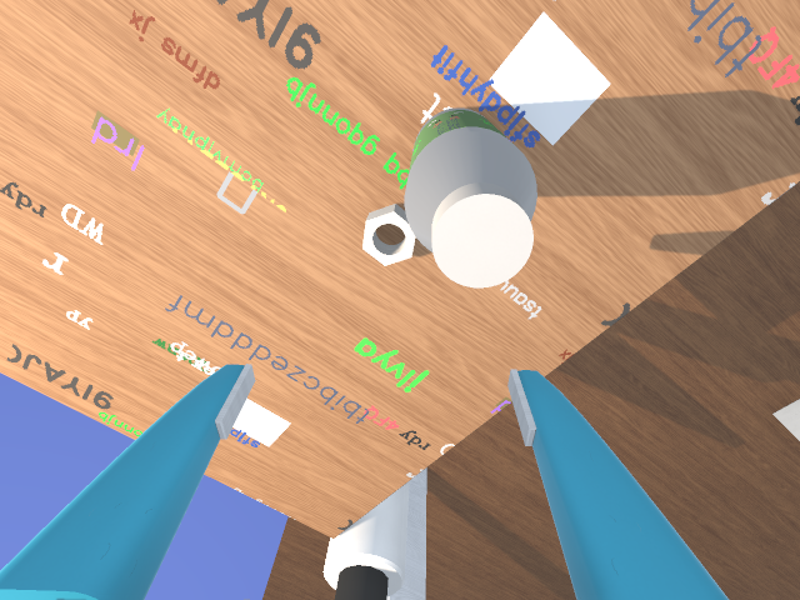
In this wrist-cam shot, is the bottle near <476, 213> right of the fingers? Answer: yep
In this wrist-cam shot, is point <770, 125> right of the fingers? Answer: yep
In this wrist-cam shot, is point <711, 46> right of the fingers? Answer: yep
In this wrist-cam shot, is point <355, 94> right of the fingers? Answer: nope
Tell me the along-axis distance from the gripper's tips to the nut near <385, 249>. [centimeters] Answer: 13.2 cm
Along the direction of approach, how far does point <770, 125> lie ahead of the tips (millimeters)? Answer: 135 mm
